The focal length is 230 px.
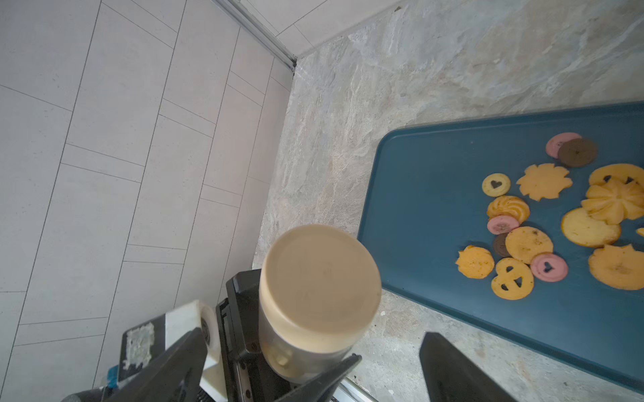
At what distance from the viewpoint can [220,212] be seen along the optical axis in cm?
66.0

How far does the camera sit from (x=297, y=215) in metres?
0.596

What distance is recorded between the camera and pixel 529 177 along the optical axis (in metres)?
0.286

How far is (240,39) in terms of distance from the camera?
2.092ft

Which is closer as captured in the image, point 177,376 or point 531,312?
point 177,376

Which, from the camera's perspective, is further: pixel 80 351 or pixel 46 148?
pixel 80 351

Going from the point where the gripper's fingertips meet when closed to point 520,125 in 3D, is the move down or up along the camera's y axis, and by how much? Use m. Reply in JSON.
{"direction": "up", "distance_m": 0.164}

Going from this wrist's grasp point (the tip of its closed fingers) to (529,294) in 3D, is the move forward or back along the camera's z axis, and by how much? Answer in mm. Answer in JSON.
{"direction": "forward", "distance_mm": 184}

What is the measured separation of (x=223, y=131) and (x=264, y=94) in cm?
17.9

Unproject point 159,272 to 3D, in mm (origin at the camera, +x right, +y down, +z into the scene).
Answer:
(-389, 140, 576)

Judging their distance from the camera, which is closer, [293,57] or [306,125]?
[306,125]

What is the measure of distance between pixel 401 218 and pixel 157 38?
0.650 m

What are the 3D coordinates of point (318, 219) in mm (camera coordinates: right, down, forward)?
(15, 14, 542)

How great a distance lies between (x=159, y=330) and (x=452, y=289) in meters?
0.362

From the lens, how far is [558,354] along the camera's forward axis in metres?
0.256

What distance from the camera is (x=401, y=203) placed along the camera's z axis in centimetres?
40.6

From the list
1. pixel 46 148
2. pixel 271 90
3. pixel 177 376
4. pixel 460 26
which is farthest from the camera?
pixel 271 90

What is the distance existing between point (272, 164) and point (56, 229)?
1.693ft

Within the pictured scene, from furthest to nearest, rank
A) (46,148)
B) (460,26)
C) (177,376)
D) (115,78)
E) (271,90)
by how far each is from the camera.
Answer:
(271,90) > (115,78) > (46,148) > (460,26) > (177,376)

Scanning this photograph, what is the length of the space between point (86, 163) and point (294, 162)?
0.452 meters

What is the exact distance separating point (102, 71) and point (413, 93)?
0.627m

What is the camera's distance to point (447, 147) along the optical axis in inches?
14.51

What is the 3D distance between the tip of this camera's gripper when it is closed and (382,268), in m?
0.343

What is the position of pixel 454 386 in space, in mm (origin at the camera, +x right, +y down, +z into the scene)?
(47, 53, 74)

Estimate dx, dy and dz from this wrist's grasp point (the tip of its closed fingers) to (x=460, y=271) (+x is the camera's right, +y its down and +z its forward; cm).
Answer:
(21.7, 2.9, 23.5)

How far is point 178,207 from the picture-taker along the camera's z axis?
0.587 meters

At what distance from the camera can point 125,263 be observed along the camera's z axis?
0.528 m
